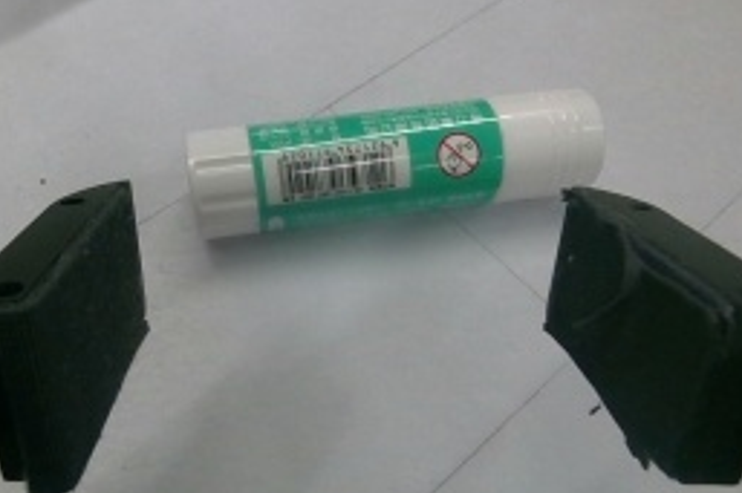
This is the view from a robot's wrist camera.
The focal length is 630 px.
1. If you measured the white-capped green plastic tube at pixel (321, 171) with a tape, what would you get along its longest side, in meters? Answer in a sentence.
In real life, the white-capped green plastic tube at pixel (321, 171) is about 0.095 meters long.
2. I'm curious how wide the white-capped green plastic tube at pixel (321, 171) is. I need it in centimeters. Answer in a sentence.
The width across the white-capped green plastic tube at pixel (321, 171) works out to 2.3 centimeters.
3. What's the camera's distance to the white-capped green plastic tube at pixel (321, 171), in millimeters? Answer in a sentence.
From the lens, the white-capped green plastic tube at pixel (321, 171) is about 137 millimeters away.
